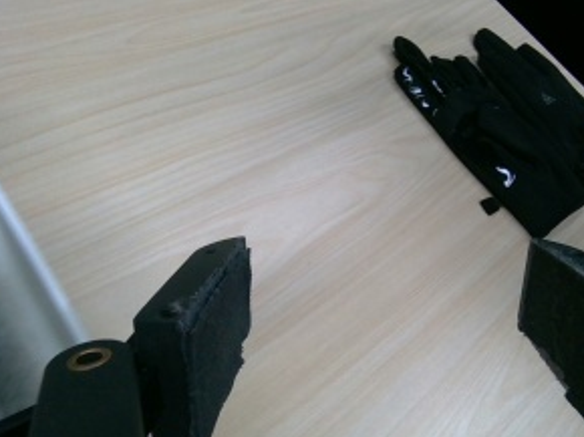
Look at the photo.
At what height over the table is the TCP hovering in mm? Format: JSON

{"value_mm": 152}

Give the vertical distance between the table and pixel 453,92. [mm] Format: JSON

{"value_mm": 15}

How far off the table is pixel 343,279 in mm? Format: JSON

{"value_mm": 0}

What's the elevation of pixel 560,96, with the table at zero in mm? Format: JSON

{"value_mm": 16}

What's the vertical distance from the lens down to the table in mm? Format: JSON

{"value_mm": 248}

